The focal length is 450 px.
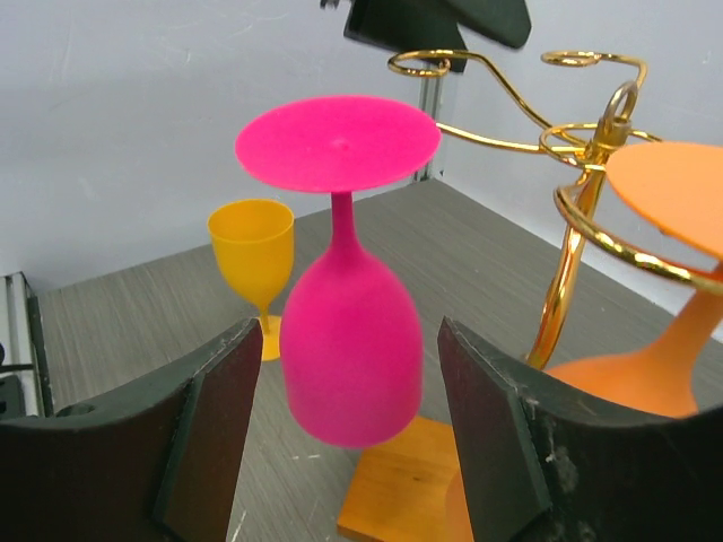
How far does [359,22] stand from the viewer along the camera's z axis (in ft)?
0.874

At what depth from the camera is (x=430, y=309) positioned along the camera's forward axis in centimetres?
58.5

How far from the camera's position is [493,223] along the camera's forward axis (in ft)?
2.520

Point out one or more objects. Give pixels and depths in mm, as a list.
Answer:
- pink bowl (345, 306): 204 mm

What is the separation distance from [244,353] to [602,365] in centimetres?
12.0

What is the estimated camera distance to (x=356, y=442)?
245 millimetres

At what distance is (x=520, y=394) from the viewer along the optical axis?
0.083 m

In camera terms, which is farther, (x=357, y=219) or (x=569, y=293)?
(x=357, y=219)

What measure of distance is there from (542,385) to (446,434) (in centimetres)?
35.6

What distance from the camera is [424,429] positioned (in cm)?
41.9

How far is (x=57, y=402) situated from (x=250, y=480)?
0.230 meters

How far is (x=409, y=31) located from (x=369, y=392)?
0.217 m

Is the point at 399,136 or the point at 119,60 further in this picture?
the point at 119,60

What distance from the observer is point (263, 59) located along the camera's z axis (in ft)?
2.150

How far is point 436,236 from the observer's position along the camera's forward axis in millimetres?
726

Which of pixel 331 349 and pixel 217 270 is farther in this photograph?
pixel 217 270

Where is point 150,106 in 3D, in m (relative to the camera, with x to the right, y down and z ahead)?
(-0.282, -0.233, 0.606)

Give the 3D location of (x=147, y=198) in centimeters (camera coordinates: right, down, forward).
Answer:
(-31.4, -11.8, 66.6)
